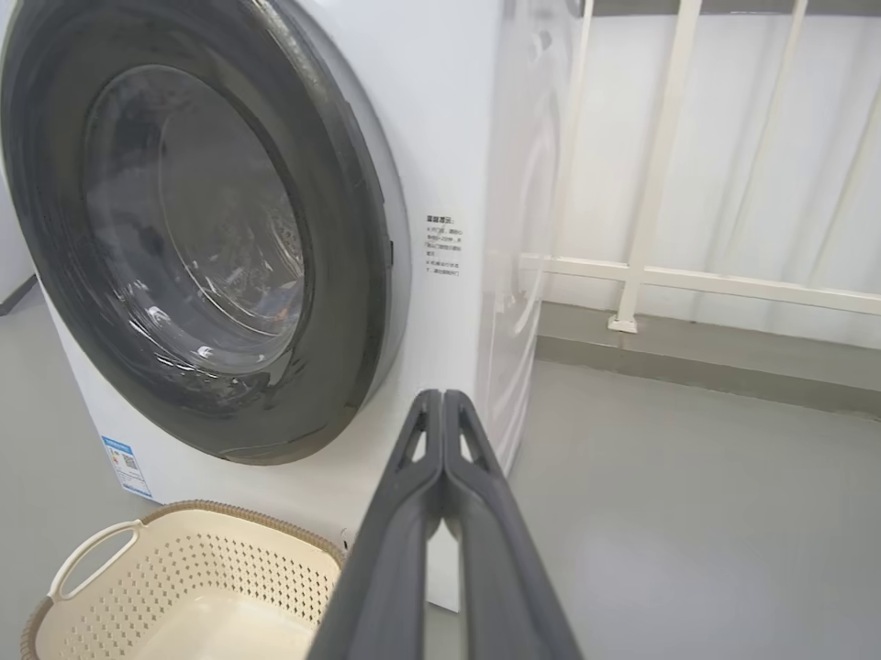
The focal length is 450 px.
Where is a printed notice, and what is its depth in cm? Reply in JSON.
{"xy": [442, 232], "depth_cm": 34.7}
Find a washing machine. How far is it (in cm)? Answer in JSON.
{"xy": [284, 154], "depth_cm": 33.6}
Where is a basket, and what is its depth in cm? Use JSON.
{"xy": [214, 585], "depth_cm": 56.8}
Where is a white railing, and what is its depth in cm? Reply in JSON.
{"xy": [634, 273], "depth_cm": 104.2}
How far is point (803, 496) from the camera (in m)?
0.75
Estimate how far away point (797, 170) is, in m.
0.94
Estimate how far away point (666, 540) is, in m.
0.67
